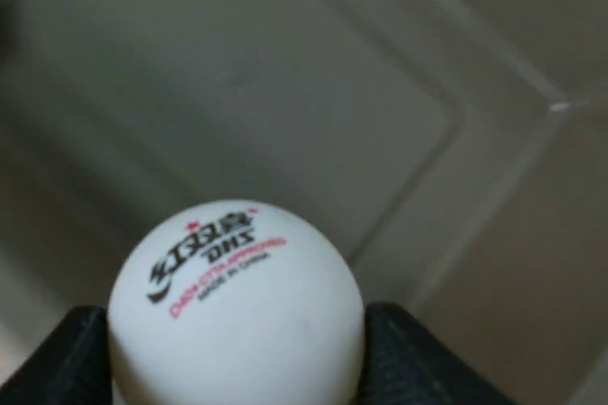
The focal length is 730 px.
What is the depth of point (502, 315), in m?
0.251
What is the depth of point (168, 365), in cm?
9.9
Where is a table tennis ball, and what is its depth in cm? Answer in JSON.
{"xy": [235, 309], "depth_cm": 9.8}
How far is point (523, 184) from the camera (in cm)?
29.7
